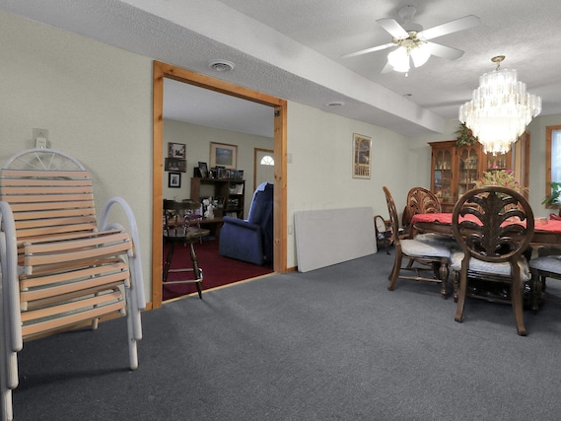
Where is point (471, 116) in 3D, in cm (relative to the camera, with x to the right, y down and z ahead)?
(202, -99, 342)

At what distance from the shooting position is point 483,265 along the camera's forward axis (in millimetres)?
2370

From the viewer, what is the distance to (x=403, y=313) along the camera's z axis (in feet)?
8.31

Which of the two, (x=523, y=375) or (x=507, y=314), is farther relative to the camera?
(x=507, y=314)

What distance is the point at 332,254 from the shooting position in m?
4.19

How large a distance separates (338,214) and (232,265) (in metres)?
1.60

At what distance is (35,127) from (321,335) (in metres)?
2.30

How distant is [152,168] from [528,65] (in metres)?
3.80

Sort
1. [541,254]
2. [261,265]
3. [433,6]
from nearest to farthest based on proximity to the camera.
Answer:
[433,6]
[541,254]
[261,265]

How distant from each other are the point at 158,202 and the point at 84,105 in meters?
0.86

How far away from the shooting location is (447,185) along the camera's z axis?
5.57 metres

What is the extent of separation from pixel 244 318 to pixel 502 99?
3164 millimetres

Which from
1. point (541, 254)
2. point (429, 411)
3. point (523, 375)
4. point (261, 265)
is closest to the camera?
point (429, 411)

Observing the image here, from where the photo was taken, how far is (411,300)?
283 centimetres

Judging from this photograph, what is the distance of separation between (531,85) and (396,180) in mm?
2337

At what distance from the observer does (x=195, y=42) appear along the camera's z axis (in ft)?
7.35

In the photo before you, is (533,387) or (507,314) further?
(507,314)

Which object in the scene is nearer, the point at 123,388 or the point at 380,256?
the point at 123,388

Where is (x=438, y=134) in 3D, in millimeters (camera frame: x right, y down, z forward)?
(2831, -1366, 5799)

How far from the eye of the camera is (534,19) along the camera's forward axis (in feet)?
7.97

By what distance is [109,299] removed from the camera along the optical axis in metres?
1.59

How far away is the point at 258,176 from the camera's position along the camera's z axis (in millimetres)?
7597

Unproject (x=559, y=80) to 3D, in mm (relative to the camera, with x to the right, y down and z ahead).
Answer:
(3138, -1466, 3672)
